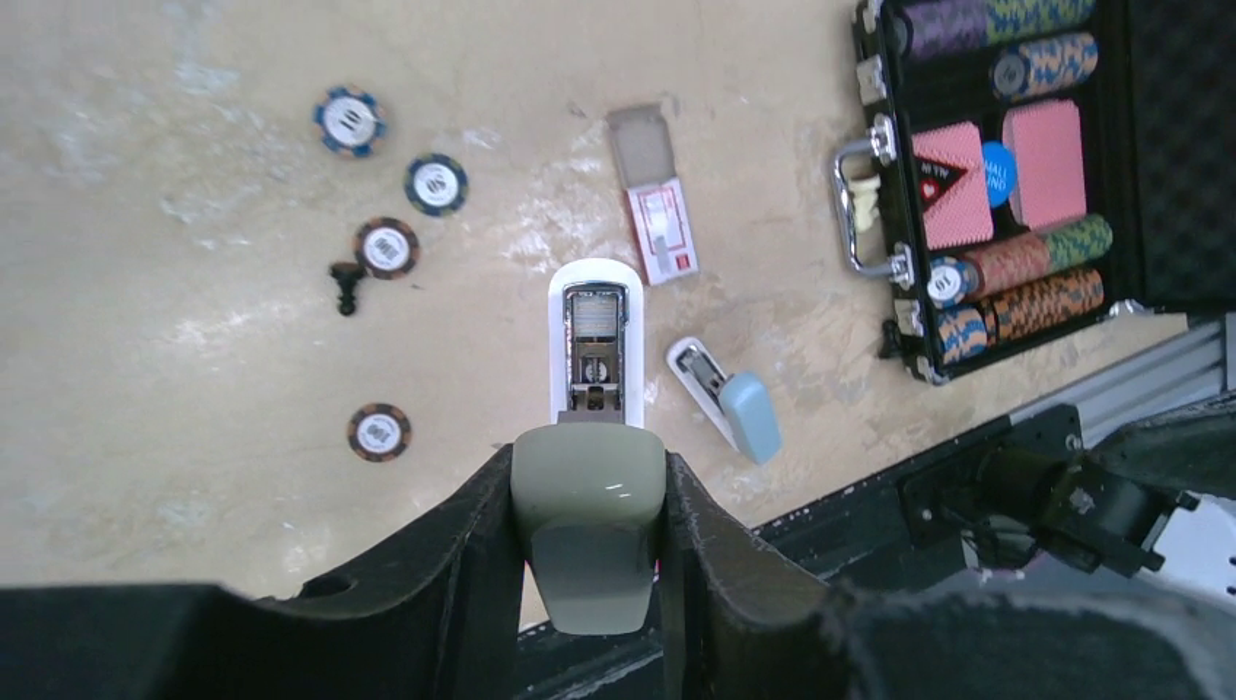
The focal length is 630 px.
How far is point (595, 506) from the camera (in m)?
0.113
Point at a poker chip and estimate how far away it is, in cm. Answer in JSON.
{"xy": [379, 426], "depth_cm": 41.6}
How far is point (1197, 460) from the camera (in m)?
0.141
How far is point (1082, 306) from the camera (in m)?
0.523
